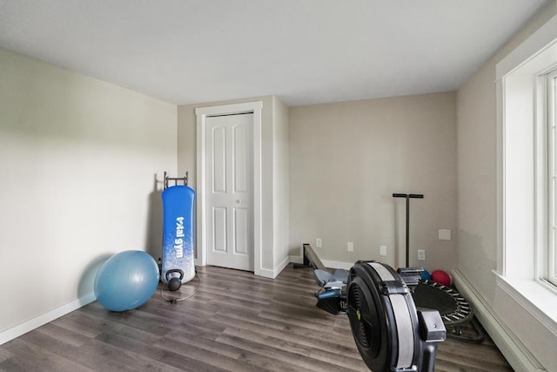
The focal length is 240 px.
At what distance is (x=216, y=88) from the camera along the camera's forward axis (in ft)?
9.15

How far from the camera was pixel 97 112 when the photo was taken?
8.27 ft

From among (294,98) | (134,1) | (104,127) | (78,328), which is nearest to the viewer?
(134,1)

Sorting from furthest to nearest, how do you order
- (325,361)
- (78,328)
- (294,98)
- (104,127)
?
(294,98) > (104,127) > (78,328) > (325,361)

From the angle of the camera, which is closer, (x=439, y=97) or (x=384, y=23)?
(x=384, y=23)

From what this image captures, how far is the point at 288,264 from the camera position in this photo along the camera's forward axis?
3529mm

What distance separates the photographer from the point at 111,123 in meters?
2.66

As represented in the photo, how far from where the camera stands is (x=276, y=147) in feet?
10.2

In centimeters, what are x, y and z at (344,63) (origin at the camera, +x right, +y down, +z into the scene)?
(59, -111, 215)

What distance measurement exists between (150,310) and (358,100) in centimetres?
344

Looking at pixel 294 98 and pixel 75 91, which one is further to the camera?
pixel 294 98

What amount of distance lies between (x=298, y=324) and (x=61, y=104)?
297cm

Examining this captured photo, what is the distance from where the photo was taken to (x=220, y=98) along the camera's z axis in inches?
126

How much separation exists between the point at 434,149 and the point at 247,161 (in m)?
2.37

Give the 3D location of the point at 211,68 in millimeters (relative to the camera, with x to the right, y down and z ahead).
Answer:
(-627, -1106, 2248)

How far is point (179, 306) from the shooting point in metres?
2.41

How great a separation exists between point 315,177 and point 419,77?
1679 millimetres

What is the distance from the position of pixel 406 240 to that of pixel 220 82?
9.13 feet

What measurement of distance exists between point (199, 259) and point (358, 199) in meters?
2.41

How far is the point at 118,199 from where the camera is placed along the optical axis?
275 centimetres

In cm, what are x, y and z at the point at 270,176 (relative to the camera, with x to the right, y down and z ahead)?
(-11, -12, 305)

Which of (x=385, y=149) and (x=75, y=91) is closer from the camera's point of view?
(x=75, y=91)

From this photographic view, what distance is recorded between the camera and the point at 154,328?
2051 mm
